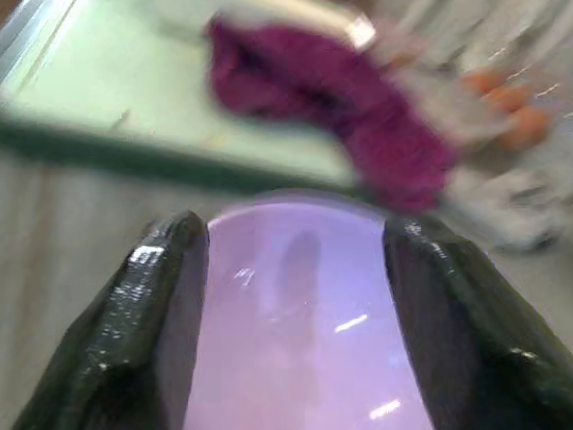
* **point (327, 145) z distance from camera:** 0.313 meters
* **point (447, 291) range from camera:** 0.068 meters
* **nearer the camera, point (6, 118) or point (21, 29):** point (6, 118)
